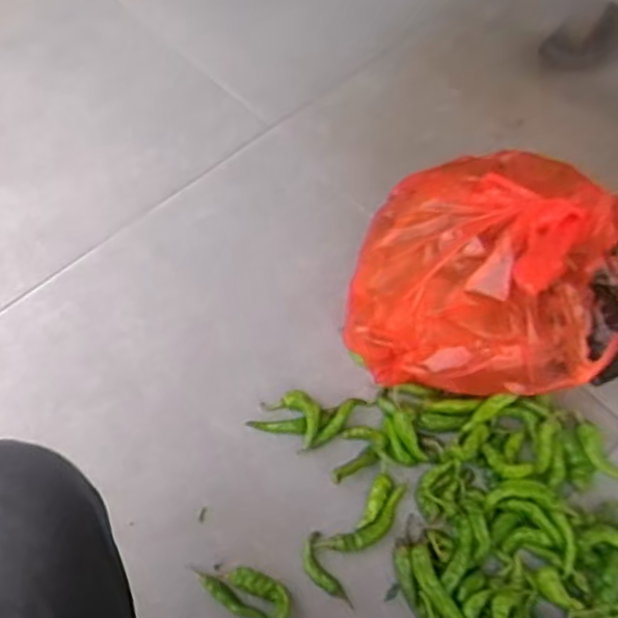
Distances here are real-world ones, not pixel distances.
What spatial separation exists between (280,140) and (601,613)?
65.3cm

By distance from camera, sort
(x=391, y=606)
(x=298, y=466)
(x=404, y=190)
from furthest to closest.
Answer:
(x=404, y=190)
(x=298, y=466)
(x=391, y=606)

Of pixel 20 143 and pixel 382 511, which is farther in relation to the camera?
pixel 20 143

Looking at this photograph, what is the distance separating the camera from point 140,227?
950 millimetres

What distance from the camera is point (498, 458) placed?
0.82 meters

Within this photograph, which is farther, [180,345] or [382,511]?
[180,345]

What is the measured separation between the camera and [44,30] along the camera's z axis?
1100 mm

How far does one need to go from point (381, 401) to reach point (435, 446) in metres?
0.07

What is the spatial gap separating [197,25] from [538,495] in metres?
0.79

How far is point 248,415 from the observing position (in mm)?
838

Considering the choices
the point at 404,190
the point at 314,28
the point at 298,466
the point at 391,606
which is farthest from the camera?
the point at 314,28

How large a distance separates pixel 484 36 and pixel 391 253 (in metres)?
0.42

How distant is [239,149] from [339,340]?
30.3 centimetres

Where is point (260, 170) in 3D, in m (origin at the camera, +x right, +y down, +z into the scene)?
(-0.068, -0.177, 1.008)

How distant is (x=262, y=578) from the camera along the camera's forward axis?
73.0cm

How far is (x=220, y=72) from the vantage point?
1.09 metres

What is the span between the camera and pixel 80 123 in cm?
103.5

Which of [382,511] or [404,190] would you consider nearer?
[382,511]

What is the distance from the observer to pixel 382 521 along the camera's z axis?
2.577 feet

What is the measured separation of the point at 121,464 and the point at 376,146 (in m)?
0.52

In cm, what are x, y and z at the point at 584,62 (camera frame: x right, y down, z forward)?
(34.7, -31.6, 111.1)

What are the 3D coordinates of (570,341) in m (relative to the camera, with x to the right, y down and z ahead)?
(0.250, 0.035, 0.803)

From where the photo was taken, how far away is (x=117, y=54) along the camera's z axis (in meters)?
1.10
